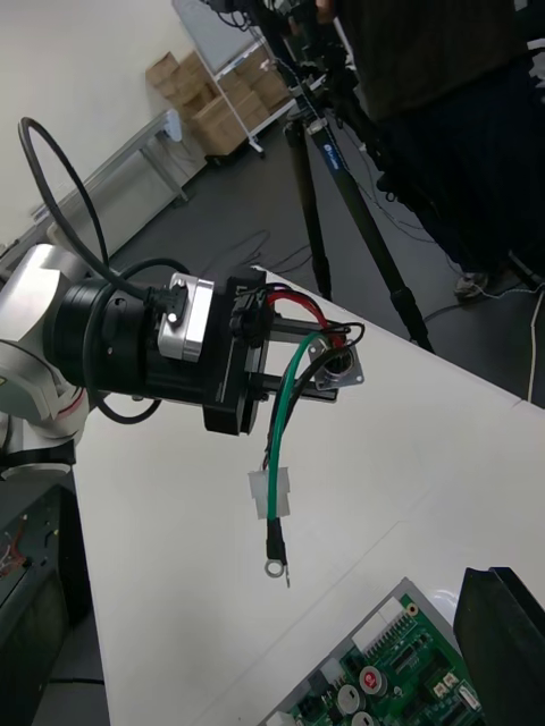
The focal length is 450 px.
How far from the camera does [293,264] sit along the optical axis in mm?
2759

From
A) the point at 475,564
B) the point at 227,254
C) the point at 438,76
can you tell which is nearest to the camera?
the point at 475,564

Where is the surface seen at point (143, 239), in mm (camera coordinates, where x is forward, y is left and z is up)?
(4957, 1366, 1387)

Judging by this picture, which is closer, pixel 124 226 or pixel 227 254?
pixel 227 254

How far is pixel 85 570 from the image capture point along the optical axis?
193.5 cm

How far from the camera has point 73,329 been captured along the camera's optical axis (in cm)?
31.8

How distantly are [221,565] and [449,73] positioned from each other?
4.435ft

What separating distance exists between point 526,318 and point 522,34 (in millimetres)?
853

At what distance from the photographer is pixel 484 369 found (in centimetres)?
153.6

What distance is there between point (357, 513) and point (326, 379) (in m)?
0.390

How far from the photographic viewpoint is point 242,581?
2.143 ft

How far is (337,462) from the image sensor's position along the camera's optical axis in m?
0.694

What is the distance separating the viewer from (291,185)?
3.601 m

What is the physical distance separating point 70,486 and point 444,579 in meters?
2.401

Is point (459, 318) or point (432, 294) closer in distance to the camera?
point (459, 318)

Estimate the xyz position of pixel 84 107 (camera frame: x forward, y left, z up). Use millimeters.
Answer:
(4333, 1783, 2527)

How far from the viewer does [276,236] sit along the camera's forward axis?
124.19 inches

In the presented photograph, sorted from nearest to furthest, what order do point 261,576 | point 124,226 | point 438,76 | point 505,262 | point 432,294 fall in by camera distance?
point 261,576 < point 438,76 < point 505,262 < point 432,294 < point 124,226

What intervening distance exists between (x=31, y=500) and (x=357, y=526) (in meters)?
2.617

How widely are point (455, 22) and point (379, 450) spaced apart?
1154mm

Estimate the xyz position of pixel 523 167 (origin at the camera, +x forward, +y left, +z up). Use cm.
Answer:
(131.8, -76.9, 58.9)

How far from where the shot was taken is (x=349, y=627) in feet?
1.734

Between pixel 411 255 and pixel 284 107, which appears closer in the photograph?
pixel 411 255
